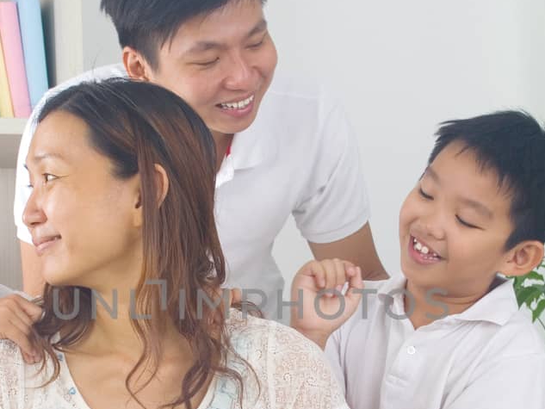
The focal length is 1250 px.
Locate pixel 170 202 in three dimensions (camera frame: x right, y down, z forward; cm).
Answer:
(-11, 0, 140)

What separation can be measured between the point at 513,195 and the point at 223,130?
418 millimetres

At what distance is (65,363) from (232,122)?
0.53m

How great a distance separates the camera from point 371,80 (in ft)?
11.2

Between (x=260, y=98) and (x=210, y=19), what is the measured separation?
16cm

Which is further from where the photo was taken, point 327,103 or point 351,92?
point 351,92

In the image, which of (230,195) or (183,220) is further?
(230,195)

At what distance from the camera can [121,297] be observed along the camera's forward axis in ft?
4.63

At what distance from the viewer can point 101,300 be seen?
142 centimetres

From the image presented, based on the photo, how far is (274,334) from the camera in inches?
56.7

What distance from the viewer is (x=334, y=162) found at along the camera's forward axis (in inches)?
80.8

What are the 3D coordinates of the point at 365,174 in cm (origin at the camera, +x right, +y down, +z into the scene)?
(25, -8, 340)

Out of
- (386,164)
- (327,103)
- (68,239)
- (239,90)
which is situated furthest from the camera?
(386,164)

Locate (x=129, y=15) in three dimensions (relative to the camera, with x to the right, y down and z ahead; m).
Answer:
(-0.20, -0.27, 1.79)

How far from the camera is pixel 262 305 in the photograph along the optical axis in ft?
6.50

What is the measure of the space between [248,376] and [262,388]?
2 centimetres

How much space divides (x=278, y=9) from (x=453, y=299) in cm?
178

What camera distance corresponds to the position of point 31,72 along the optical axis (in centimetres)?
285

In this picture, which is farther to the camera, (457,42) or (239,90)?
(457,42)

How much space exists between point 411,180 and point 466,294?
1688 mm

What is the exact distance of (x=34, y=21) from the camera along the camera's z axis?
286 centimetres

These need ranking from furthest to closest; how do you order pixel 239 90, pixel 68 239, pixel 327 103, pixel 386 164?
pixel 386 164
pixel 327 103
pixel 239 90
pixel 68 239

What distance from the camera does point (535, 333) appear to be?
1700 millimetres
